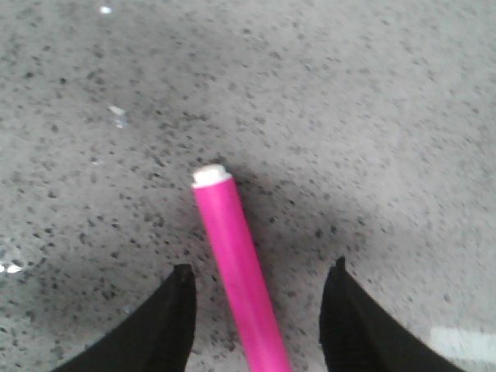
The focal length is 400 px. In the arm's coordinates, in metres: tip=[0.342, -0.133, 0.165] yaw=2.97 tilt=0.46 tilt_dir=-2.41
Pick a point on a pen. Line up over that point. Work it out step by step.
Pen: pixel (237, 269)
Where the gripper would land: (229, 266)
Offset right in the picture ≈ 0.003 m
Offset up in the picture ≈ -0.001 m
Picture right, in the arm's axes = (cos(yaw), sin(yaw)) = (cos(2.97), sin(2.97)) = (-0.985, 0.171)
Picture up, in the arm's axes = (-sin(yaw), cos(yaw)) = (-0.171, -0.985)
Move = offset right × picture right + offset up × picture up = 0.003 × (-0.985, 0.171) + (-0.001) × (-0.171, -0.985) = (-0.003, 0.001) m
Goal = tip + move = (0.342, -0.133) + (-0.003, 0.001) = (0.339, -0.132) m
Distance to move = √((-0.003)² + 0.001²) = 0.003 m
Lined up before moving (within 0.02 m)? 0.003 < 0.02, so yes
